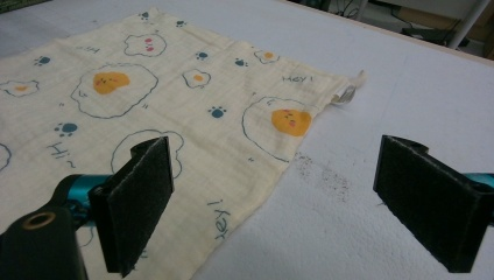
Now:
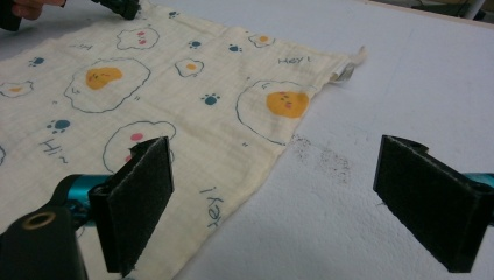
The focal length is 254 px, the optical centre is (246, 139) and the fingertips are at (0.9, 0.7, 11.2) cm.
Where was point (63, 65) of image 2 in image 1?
[70, 67]
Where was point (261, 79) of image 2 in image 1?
[266, 96]
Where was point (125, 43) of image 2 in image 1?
[132, 49]
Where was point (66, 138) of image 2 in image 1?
[74, 142]
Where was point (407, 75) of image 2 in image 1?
[402, 101]
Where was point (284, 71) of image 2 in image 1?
[288, 89]
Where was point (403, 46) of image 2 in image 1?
[399, 72]
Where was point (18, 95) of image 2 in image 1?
[23, 94]
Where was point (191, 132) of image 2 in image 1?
[199, 144]
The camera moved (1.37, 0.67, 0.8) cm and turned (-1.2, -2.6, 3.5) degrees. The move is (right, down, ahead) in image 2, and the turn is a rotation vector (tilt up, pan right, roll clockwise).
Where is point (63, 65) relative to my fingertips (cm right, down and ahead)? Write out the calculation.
In image 1: (70, 67)
Lens distortion: small
Without the rotation = (70, 67) rotated by (1.2, 2.6, -3.5) degrees = (82, 74)
Parallax in x = 82 - 63 = 19 px
Pixels from centre = 82 - 246 = -164 px
Depth = (focal length * move right - pixels from centre * move ahead) / parallax = (254 * 1.37 - (-164) * 0.8) / 19 = (347.98 - (-131.2)) / 19 = 479.18 / 19 = 25.2 cm
Right of the camera ~ -18.4 cm
Down from the camera ~ -7.4 cm
From the fingertips = (right, down, depth) - fingertips = (-18.4, -7.4, 25.2) - (0.9, 0.7, 11.2) = (-19.3, -8.1, 14.0) cm
Is that point where the fingertips would close? no
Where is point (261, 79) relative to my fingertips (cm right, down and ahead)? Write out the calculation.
In image 1: (266, 96)
Lens distortion: small
Without the rotation = (266, 96) rotated by (1.2, 2.6, -3.5) degrees = (275, 89)
Parallax in x = 275 - 261 = 14 px
Pixels from centre = 275 - 246 = 29 px
Depth = (focal length * move right - pixels from centre * move ahead) / parallax = (254 * 1.37 - 29 * 0.8) / 14 = (347.98 - 23.2) / 14 = 324.78 / 14 = 23.2 cm
Right of the camera = (x - centre x) * depth / focal length = (261 - 246) * 23.2 / 254 = 1.4 cm
Down from the camera = (y - centre y) * depth / focal length = (79 - 139) * 23.2 / 254 = -5.5 cm
From the fingertips = (right, down, depth) - fingertips = (1.4, -5.5, 23.2) - (0.9, 0.7, 11.2) = (0.5, -6.2, 12.0) cm
Is that point where the fingertips would close? no
